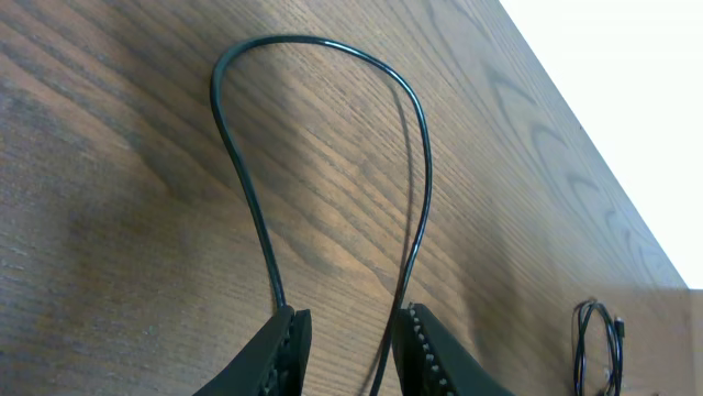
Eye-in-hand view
> Report the depth difference of the surface at (643,47) with respect to the surface at (256,112). Give it in inches. Digits only.
8.4
> How far does the surface at (41,232) lie from the point of view of this shot, in inches? Digits only.
5.1
> Range to the surface at (611,296), in inches? Digits only.
20.0
> Checking: how far is the surface at (685,99) from my camera right now, in inches? Digits only.
17.5
